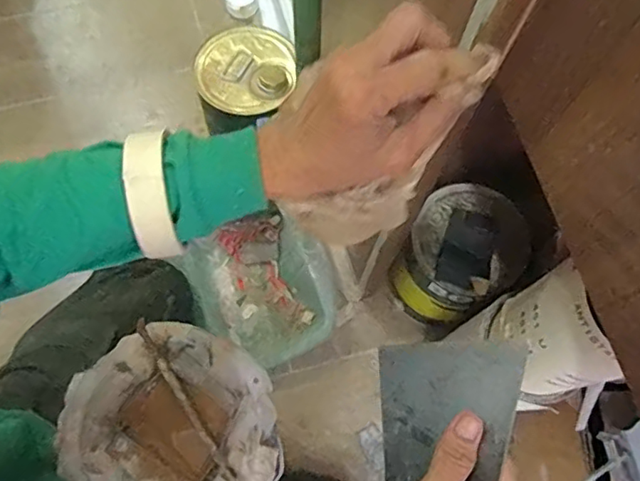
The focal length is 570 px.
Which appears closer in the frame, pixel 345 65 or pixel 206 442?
pixel 345 65

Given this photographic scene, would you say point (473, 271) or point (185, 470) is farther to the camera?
point (473, 271)

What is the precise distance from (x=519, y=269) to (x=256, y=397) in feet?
1.393

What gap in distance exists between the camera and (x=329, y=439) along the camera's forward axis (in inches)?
34.06

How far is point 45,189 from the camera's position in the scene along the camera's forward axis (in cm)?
35.3

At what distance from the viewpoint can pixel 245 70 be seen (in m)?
0.873

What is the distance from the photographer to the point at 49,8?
1155 mm

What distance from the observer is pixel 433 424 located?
14.37 inches

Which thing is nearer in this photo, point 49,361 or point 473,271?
point 49,361

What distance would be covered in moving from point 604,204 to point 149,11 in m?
1.059

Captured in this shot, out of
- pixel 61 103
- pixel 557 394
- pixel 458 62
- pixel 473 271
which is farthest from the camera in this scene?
pixel 61 103

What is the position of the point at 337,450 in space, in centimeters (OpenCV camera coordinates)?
(2.6, 31.9, 85.4)

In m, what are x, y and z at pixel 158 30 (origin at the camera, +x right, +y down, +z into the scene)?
(-0.317, -0.410, 1.132)

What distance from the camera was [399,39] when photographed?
32.8cm

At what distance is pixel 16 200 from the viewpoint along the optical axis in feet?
1.144

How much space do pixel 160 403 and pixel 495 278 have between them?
0.465 metres

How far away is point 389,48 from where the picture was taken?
0.329 meters

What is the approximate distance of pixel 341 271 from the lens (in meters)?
0.929

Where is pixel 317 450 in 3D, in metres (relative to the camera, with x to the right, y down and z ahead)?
(-0.004, 0.321, 0.857)

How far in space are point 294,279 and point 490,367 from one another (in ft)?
1.952

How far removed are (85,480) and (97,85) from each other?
2.749ft

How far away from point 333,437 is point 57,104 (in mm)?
780

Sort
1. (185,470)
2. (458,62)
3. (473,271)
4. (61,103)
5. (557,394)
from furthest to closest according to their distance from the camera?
1. (61,103)
2. (473,271)
3. (557,394)
4. (185,470)
5. (458,62)
